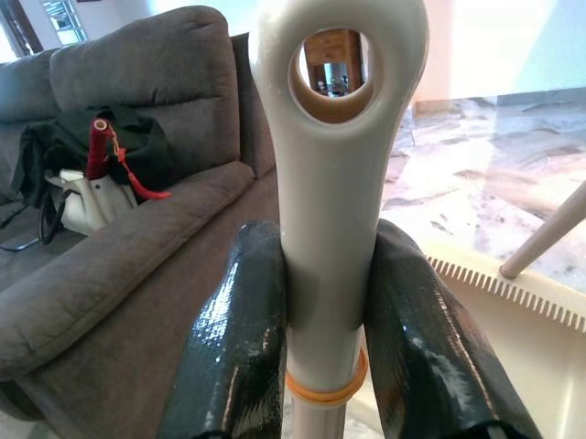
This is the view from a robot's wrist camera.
Can you tell how far the surface at (376,200) is from the camera? No need to be exact.

Somewhere near 8cm.

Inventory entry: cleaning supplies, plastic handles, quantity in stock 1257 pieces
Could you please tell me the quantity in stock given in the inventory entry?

The quantity in stock is 1257 pieces.

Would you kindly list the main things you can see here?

I can see a pale handle with an orange band, two dark gripper fingers, a sofa, a dark cloth, a red tube-like object with a red cord, a cream plastic item with a toothed edge, and a patterned floor.

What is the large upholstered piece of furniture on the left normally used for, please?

It is a sofa, which is normally used for sitting and relaxing.

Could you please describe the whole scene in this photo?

Two dark, shiny gripper fingers are holding an upright pale handle with a hole at its top, in what looks like a living room. A brown-grey sofa with a few items on it stands on the left. On the right, a cream plastic item with a toothed edge and a pale pole rests near a glossy, marble-patterned floor.

How much distance separates the camera from the point seen at (334,174)? No need to be exact.

I'd estimate 7cm.

Estimate depth: the surface at (167,257). No need to be exact.

The surface at (167,257) sits about 77cm away.

